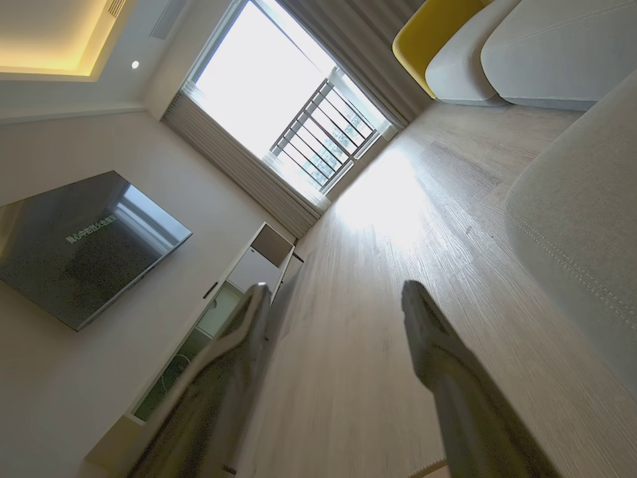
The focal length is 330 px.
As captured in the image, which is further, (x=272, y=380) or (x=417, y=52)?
(x=417, y=52)

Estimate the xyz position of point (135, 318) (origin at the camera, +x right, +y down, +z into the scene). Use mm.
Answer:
(-979, 428, 1796)

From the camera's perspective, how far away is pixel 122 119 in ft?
10.063

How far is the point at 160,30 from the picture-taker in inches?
116.32

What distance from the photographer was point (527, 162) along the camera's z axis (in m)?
1.127

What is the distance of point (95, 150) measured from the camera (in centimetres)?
251.2

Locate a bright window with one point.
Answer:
(281, 92)

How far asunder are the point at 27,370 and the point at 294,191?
8.930ft

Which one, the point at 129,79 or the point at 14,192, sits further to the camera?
the point at 129,79

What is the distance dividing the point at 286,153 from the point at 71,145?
6.488 feet

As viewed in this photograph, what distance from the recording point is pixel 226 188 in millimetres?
3502

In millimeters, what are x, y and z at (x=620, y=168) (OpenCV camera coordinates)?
(283, -66, 288)

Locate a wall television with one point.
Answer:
(69, 242)

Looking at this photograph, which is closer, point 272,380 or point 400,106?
point 272,380

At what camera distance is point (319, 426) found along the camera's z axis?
1.087 metres

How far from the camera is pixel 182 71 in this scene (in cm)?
326.9

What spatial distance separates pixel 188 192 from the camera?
2.977 metres

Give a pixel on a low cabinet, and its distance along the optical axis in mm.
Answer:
(227, 292), 1922 mm

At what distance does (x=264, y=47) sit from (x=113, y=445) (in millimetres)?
3433

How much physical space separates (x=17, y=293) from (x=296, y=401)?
1.333 meters
